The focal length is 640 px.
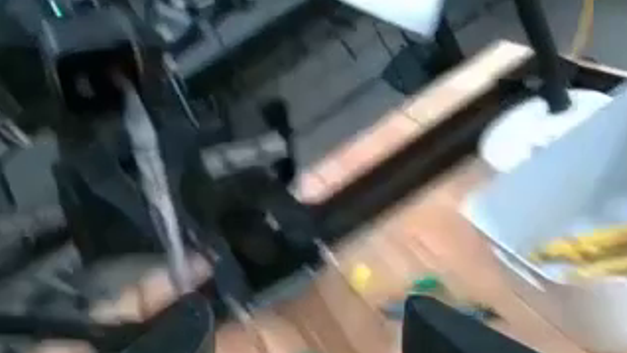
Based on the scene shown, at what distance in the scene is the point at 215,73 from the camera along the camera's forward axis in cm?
101.4

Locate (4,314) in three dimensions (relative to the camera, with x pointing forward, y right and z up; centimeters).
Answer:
(59.6, -30.3, -13.5)

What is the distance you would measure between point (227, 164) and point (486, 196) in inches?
9.07

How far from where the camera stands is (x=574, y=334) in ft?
1.430

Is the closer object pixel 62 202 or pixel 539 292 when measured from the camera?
pixel 62 202

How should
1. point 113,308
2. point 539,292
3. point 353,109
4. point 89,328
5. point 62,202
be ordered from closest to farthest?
point 62,202 < point 539,292 < point 89,328 < point 113,308 < point 353,109

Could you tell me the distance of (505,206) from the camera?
0.505 meters

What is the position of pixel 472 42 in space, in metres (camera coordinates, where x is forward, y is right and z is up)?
(2.918, 0.690, 0.586)

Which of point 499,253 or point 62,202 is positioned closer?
point 62,202

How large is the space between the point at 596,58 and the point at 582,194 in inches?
80.08

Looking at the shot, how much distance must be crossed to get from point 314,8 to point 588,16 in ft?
6.216

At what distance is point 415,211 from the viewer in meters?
0.658

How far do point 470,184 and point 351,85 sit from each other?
2576 mm

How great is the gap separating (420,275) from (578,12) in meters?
2.425

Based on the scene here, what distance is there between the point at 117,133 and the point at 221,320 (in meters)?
0.377

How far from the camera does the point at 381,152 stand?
779mm

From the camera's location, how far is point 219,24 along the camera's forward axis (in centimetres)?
107.2

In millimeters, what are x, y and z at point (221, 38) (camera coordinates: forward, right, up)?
(1035, -150, 221)

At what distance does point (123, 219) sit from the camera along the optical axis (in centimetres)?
27.8

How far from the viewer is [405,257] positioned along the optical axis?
23.89 inches

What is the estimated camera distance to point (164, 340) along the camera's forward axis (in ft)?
0.269

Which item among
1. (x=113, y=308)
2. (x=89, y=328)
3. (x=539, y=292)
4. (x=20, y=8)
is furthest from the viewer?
(x=113, y=308)

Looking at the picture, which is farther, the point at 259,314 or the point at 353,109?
the point at 353,109
